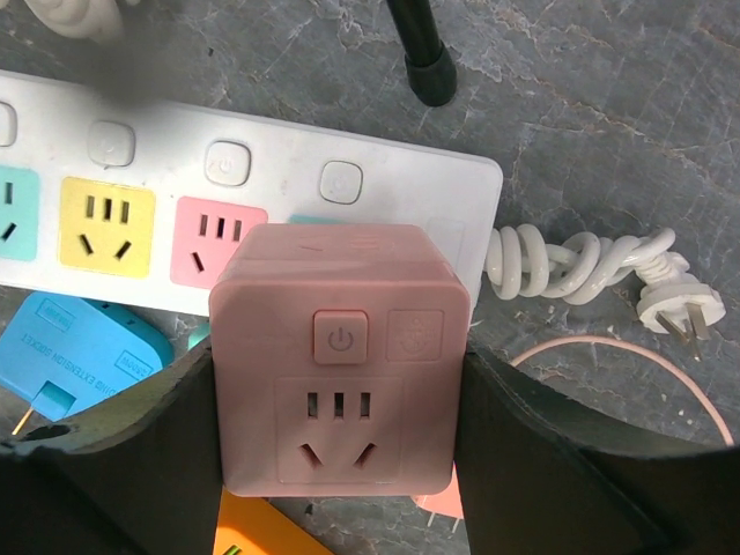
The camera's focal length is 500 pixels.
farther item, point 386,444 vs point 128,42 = point 128,42
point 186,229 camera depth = 18 centimetres
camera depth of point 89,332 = 20 centimetres
